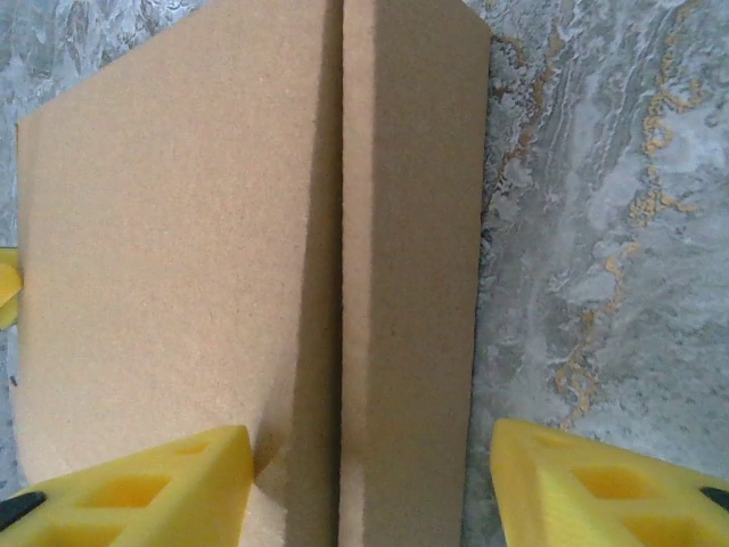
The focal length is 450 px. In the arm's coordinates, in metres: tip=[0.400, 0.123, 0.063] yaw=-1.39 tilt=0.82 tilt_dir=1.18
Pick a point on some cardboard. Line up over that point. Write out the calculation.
Cardboard: pixel (416, 54)
Spot straight below the gripper: (371, 442)
Offset right in the picture ≈ 0.007 m
Offset up in the picture ≈ 0.080 m
Picture right, in the arm's axes = (cos(yaw), sin(yaw)) = (cos(-1.39), sin(-1.39)) = (0.180, -0.984)
Picture up, in the arm's axes = (-sin(yaw), cos(yaw)) = (0.984, 0.180)
Move = offset right × picture right + offset up × picture up = 0.007 × (0.180, -0.984) + 0.080 × (0.984, 0.180) = (0.080, 0.008) m
Target = tip + move = (0.400, 0.123) + (0.080, 0.008) = (0.480, 0.131) m
Distance to move = √(0.080² + 0.008²) = 0.080 m
Lined up already (within 0.02 m)? 0.080 ≥ 0.02, so no
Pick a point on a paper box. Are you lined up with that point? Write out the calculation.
Paper box: pixel (188, 185)
Spot straight below the gripper: (371, 442)
Offset right in the picture ≈ -0.058 m
Offset up in the picture ≈ 0.059 m
Picture right, in the arm's axes = (cos(yaw), sin(yaw)) = (cos(-1.39), sin(-1.39)) = (0.180, -0.984)
Picture up, in the arm's axes = (-sin(yaw), cos(yaw)) = (0.984, 0.180)
Move = offset right × picture right + offset up × picture up = -0.058 × (0.180, -0.984) + 0.059 × (0.984, 0.180) = (0.048, 0.068) m
Target = tip + move = (0.400, 0.123) + (0.048, 0.068) = (0.448, 0.191) m
Distance to move = √(0.048² + 0.068²) = 0.083 m
Lined up (within 0.02 m)? 0.083 ≥ 0.02, so no
